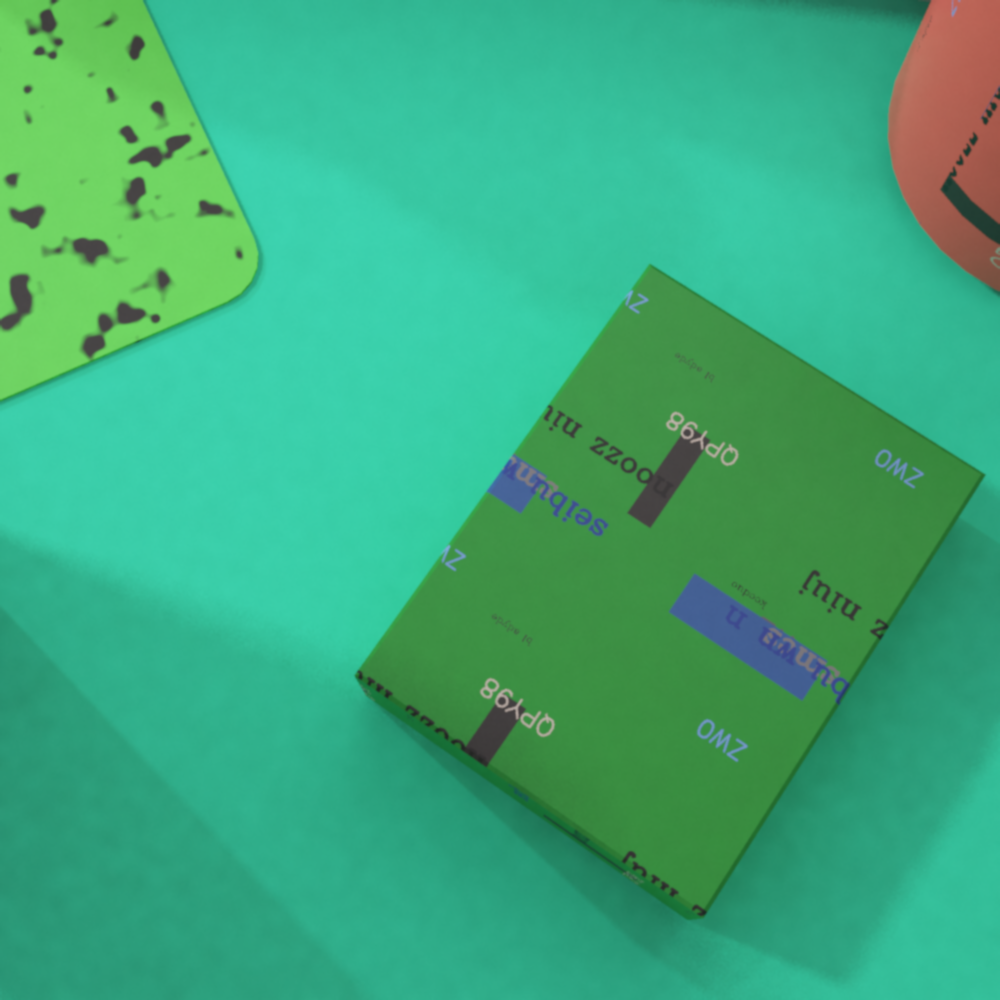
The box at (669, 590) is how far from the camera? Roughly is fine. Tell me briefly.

Looking through the camera, the box at (669, 590) is about 28 centimetres away.

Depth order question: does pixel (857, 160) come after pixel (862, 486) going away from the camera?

yep

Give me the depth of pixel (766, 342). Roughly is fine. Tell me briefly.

Pixel (766, 342) lies at roughly 29 centimetres from the camera.

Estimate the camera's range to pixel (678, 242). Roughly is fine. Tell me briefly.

Pixel (678, 242) is at a depth of 33 centimetres.

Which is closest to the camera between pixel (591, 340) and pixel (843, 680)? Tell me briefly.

From the camera's viewpoint, the closer of pixel (591, 340) and pixel (843, 680) is pixel (843, 680).

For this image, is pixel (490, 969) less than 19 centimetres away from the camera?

nope

